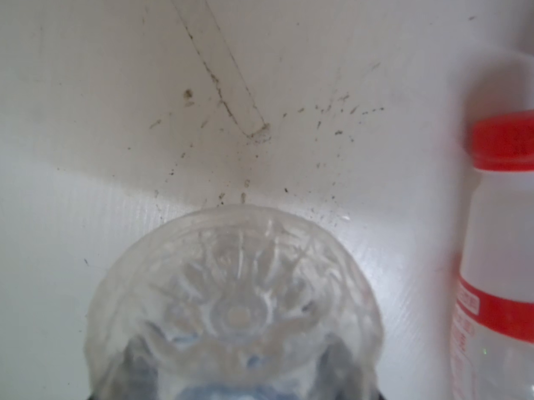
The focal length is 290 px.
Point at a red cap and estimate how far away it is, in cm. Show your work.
Location: (532, 140)
Edges: (527, 111), (531, 170)
Size in the image = √((531 - 527)² + (170 - 111)²) = 59 px
True size ≈ 1.9 cm
Distance from the camera = focal length × true size / size in the image = 290 × 1.9 / 59 = 9.3 cm
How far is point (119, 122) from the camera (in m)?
0.127
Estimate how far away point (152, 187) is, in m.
0.136
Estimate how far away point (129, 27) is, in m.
0.116
